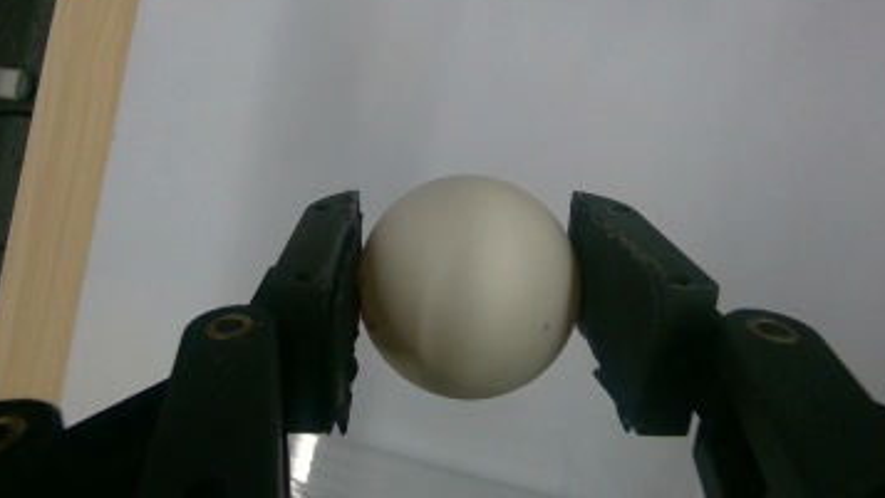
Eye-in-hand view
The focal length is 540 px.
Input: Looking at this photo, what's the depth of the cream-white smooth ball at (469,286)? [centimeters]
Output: 7.5cm
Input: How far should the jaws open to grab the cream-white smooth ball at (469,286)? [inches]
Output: 1.4in
